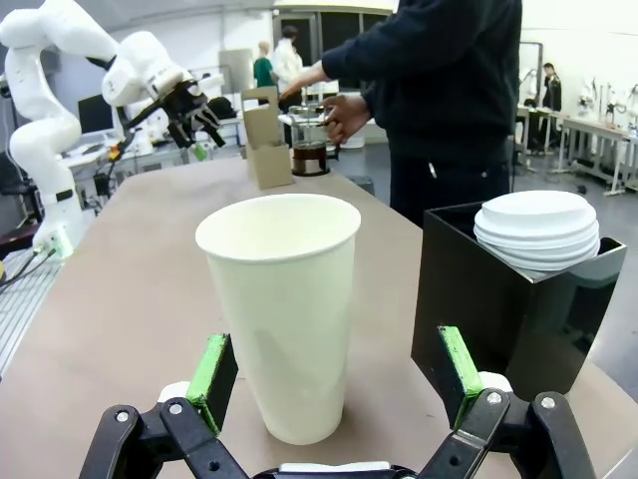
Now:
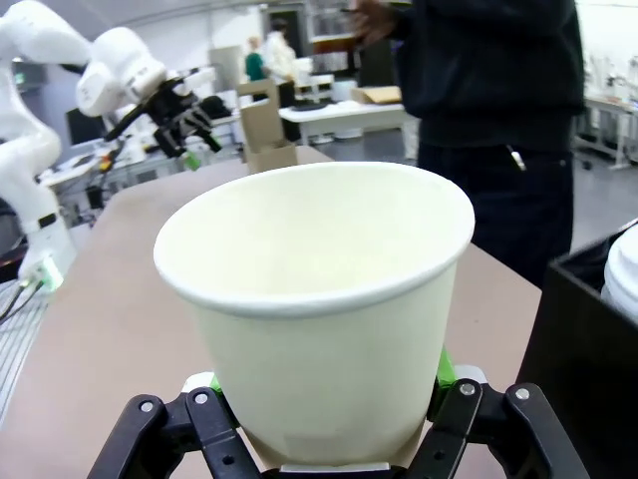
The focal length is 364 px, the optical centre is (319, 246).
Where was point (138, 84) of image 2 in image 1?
[157, 82]
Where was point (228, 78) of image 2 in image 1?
[237, 80]
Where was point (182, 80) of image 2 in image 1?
[196, 82]
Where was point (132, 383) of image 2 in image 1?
[137, 312]
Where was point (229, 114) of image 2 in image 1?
[235, 115]
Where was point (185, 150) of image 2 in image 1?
[194, 142]
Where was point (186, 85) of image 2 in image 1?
[199, 87]
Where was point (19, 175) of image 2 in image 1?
[42, 152]
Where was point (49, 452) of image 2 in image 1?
[62, 360]
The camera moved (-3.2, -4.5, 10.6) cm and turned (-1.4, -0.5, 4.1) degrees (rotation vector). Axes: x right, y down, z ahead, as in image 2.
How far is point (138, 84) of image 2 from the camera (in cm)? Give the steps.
In image 1: (157, 82)
Lens distortion: too large to triangulate
Depth ≈ 54.0 cm
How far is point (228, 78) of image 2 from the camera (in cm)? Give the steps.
In image 1: (237, 80)
Lens distortion: too large to triangulate
Depth ≈ 585.8 cm
